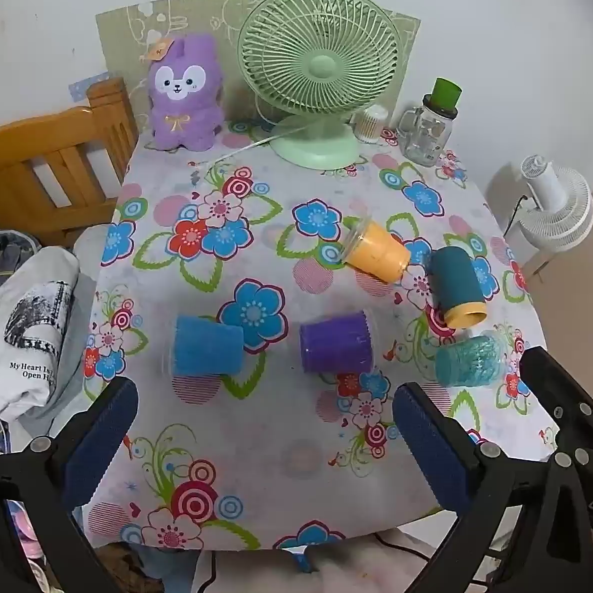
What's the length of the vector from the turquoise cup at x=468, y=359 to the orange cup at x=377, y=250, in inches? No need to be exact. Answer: ~7 in
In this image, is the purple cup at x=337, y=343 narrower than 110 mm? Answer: yep
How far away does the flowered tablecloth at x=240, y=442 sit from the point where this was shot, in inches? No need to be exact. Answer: ~12 in
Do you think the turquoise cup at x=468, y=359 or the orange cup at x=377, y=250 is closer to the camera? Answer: the turquoise cup
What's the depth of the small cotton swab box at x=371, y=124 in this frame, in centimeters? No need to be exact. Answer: ~52 cm
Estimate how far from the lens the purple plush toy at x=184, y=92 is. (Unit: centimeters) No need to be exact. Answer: ~43 cm
